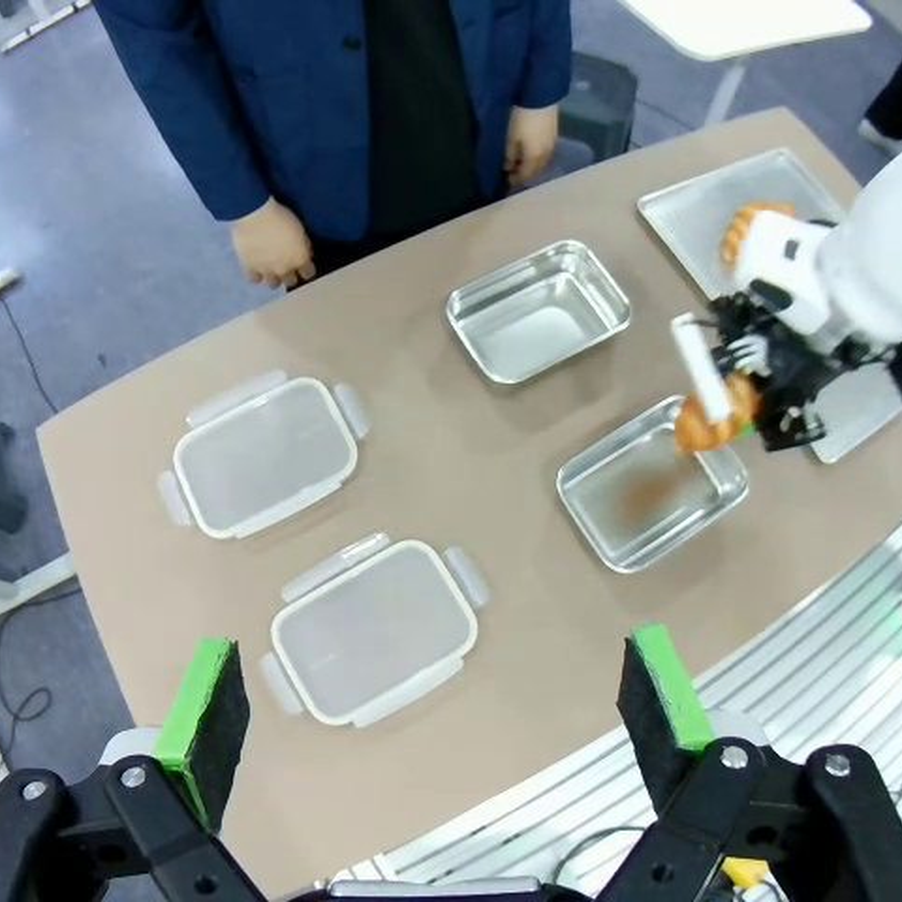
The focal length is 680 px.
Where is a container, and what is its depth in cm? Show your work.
Pixel: (549, 305)
Opposite edges: (466, 348), (610, 274)
Size in pixels = sqrt((610 - 466)^2 + (348 - 274)^2) = 162 px
Physical size: about 18.3 cm
Distance = focal length * physical size / size in pixels = 680 * 18.3 / 162 = 76.8 cm
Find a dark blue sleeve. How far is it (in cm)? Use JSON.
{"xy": [168, 55], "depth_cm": 53.0}
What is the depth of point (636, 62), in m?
2.09
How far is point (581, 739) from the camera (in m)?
0.63
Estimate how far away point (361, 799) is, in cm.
61.1
